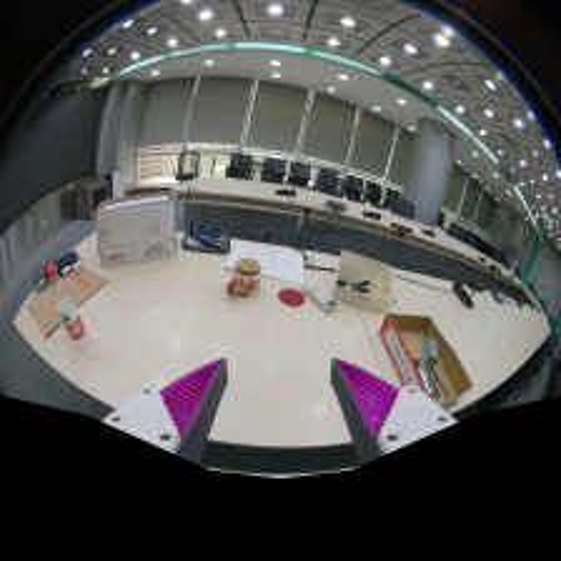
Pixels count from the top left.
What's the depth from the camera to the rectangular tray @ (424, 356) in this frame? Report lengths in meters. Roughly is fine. 0.6m
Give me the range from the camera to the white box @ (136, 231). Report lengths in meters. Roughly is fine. 0.6m
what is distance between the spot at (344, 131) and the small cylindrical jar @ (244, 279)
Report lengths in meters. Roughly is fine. 5.7m
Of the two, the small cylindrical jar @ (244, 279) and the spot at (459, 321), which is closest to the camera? the small cylindrical jar @ (244, 279)
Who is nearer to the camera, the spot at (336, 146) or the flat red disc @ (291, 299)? the flat red disc @ (291, 299)
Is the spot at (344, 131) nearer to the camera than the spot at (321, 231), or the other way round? the spot at (321, 231)
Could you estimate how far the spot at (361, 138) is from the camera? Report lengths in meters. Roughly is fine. 4.6m
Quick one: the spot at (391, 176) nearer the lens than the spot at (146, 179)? no
